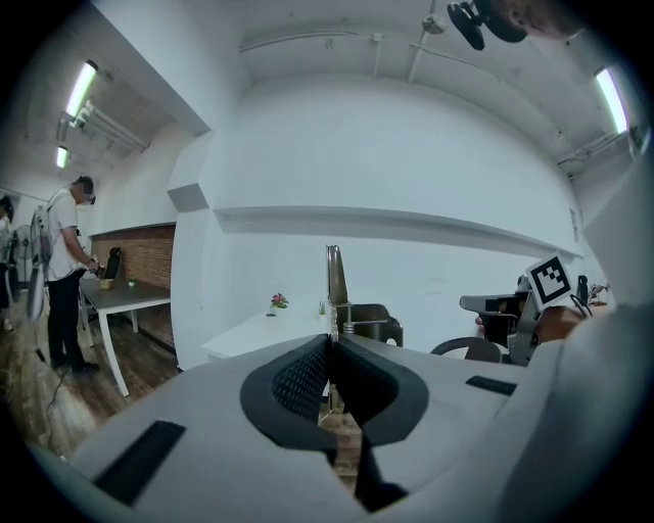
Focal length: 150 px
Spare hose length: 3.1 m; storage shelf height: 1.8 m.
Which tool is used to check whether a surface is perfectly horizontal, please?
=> A spirit level.
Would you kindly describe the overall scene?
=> This is a wide fisheye view of a white-walled room with a wooden floor and bright ceiling lights. Someone in a cap and a light shirt stands at a table on the left, and a black-and-white square marker is visible on the right. Dark gripper parts fill the lower middle of the view.
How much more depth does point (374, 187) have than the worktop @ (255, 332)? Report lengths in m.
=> 0.222 m
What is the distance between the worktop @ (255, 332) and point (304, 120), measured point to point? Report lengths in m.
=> 1.609 m
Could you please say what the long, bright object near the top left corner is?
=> It is a ceiling light.
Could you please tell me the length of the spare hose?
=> The spare hose is 3.1 m long.
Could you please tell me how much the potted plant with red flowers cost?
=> Can't tell from the photo.
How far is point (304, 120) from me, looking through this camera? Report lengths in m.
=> 1.026 m
